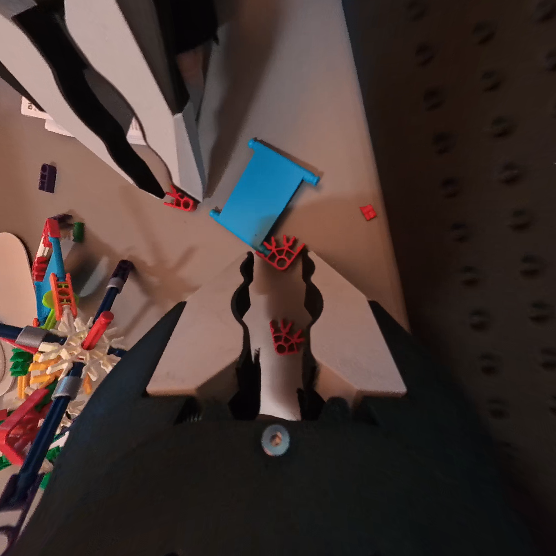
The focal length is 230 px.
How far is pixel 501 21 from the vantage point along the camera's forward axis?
0.10 meters

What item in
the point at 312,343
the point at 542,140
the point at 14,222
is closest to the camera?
the point at 312,343

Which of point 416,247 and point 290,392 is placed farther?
point 290,392

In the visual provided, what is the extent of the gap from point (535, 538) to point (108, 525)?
0.19m

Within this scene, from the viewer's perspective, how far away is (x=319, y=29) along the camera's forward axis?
0.469 ft

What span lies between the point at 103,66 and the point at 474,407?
8.83 inches

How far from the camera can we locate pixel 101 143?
0.406 ft

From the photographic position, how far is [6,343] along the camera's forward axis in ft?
0.75

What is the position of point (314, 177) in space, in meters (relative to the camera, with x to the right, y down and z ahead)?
(0.022, -0.062, 0.143)

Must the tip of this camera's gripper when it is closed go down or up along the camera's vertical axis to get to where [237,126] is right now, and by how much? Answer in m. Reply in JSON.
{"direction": "up", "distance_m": 0.089}

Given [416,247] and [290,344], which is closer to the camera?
[416,247]

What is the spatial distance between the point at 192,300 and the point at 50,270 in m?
0.17

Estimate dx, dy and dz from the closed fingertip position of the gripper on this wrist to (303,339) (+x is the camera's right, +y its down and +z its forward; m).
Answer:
(0.017, 0.056, 0.002)

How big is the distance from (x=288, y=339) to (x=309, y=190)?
10.0cm

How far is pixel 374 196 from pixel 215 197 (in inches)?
4.25

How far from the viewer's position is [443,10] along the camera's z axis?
0.361 feet

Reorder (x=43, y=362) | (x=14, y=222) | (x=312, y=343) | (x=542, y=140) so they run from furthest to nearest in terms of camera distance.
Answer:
(x=14, y=222) > (x=43, y=362) > (x=542, y=140) > (x=312, y=343)

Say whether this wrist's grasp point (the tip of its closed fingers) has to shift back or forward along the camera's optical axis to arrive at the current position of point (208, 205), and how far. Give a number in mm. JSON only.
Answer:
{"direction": "forward", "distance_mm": 19}

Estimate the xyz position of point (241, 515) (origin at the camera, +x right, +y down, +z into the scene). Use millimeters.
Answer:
(-6, 40, 40)

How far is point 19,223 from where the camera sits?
0.736ft

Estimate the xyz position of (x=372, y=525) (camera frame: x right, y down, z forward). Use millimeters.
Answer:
(16, 41, 39)

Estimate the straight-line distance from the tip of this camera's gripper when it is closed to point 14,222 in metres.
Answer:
0.27

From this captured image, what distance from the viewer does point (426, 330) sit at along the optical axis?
5.00 inches

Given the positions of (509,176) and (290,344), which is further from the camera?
(290,344)

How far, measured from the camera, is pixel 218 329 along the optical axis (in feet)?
0.26

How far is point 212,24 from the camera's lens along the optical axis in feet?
0.38

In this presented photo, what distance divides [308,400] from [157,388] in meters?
0.12
